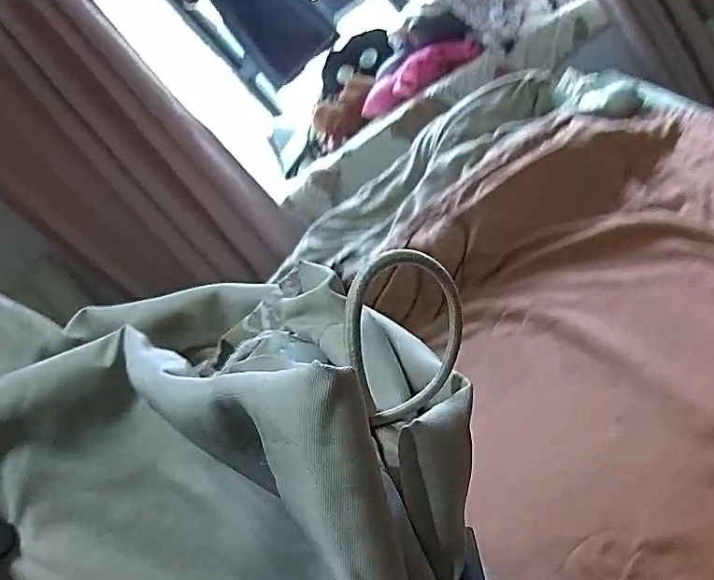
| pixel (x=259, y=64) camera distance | 2.10 meters. |
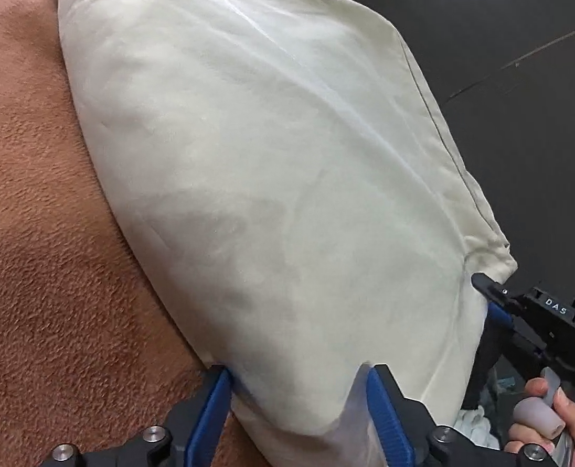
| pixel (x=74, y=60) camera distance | 0.10 meters. |
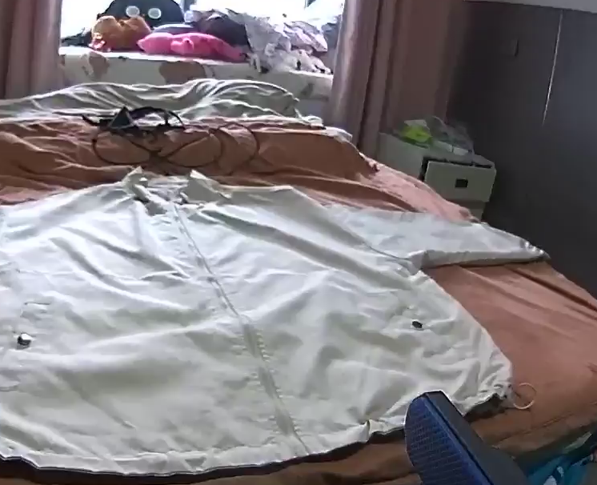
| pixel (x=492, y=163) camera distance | 2.12 meters. |
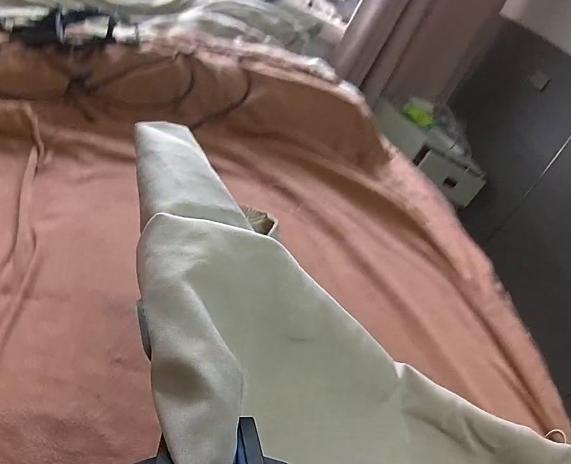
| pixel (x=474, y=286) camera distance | 0.60 meters. |
